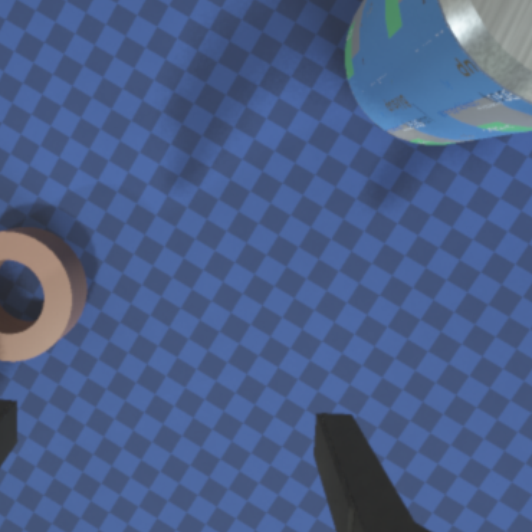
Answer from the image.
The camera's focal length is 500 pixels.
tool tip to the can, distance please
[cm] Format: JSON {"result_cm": 12.4}
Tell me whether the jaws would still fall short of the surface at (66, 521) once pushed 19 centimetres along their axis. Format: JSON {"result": false}
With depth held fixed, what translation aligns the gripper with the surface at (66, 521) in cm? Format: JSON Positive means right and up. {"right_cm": -5.9, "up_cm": -10.6}
